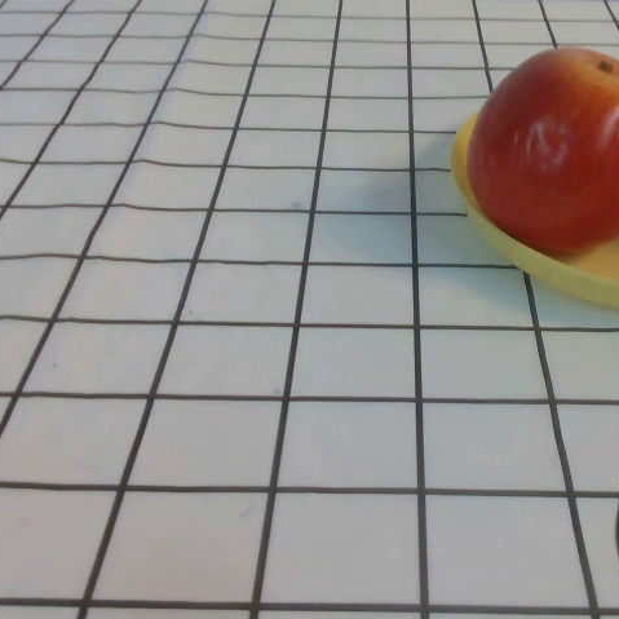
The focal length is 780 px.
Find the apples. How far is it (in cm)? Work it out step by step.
Pixel: (569, 147)
Edge pixels: (521, 242), (618, 61)
Apparent size = sqrt((618 - 521)**2 + (242 - 61)**2) = 205 px
Real size ~ 8.0 cm
Distance = focal length * real size / apparent size = 780 * 8.0 / 205 = 30.4 cm
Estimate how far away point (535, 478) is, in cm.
25.9
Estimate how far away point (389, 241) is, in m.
0.357
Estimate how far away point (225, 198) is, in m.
0.382
